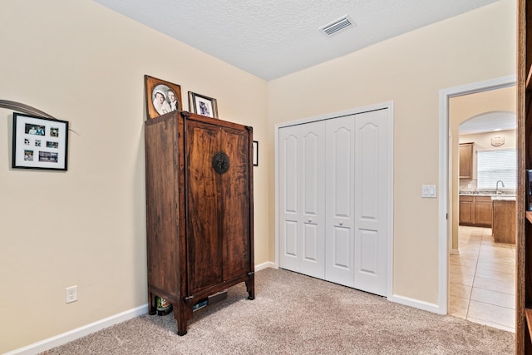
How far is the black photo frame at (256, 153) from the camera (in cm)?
360.0
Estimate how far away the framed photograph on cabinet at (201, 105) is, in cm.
292.9
